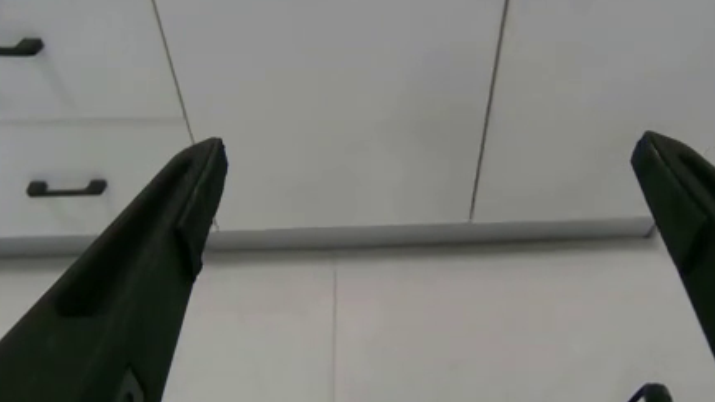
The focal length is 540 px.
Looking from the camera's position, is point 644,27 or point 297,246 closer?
point 644,27

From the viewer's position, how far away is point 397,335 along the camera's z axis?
0.83 metres

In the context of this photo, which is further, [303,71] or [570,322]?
[570,322]

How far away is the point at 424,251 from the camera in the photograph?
930 mm

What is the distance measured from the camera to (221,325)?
0.85 m

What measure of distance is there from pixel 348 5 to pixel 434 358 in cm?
51.3

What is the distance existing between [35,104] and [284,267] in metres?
0.42

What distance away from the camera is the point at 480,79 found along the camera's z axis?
2.199 feet

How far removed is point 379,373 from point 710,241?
740 mm

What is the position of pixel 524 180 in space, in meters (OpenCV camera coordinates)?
(0.245, -0.030, 0.776)

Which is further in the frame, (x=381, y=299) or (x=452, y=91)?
(x=381, y=299)

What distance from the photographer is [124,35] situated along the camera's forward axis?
0.63 metres

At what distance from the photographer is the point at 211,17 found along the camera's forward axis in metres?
0.61

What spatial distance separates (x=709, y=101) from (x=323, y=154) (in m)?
0.52

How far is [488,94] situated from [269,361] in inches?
19.42

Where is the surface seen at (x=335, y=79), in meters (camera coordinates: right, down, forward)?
(-0.026, -0.149, 0.666)

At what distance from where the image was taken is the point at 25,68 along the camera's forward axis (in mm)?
660

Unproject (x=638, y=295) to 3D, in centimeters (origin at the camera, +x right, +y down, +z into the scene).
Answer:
(46.5, 15.7, 86.5)

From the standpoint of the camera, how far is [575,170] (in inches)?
30.07

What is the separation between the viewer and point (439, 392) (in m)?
0.77

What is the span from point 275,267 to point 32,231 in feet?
1.20
